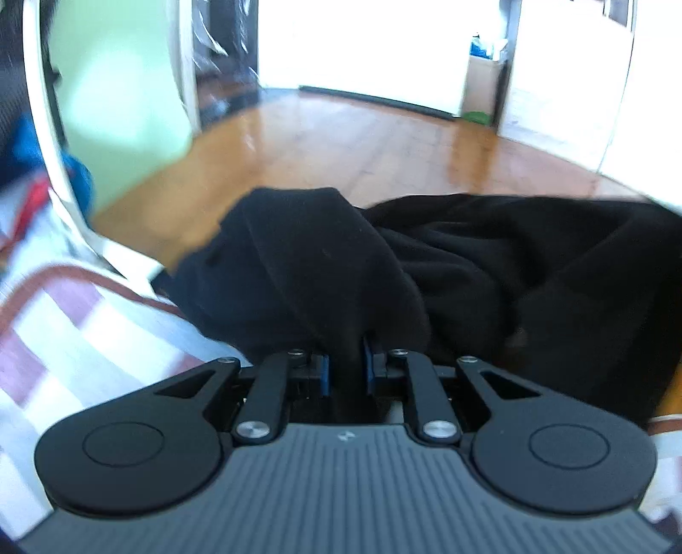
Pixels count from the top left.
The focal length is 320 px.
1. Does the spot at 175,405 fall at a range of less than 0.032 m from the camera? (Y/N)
N
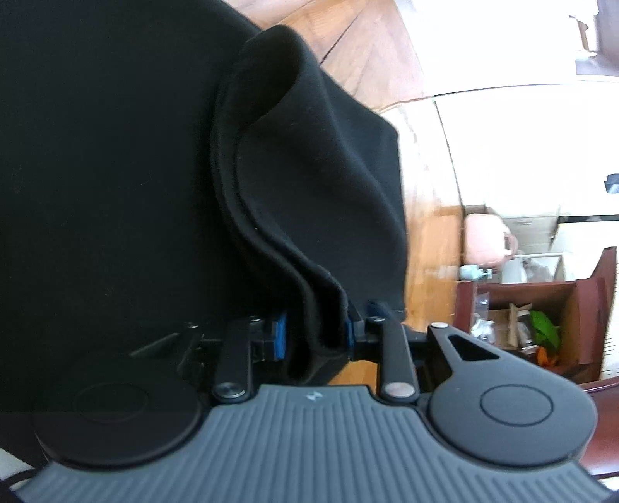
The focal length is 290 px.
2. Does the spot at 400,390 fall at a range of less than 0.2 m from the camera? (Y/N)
Y
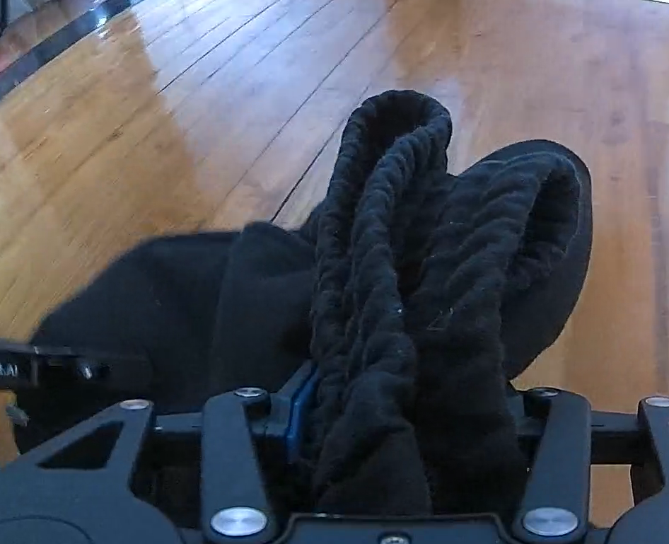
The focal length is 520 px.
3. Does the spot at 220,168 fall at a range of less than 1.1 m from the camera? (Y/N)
Y
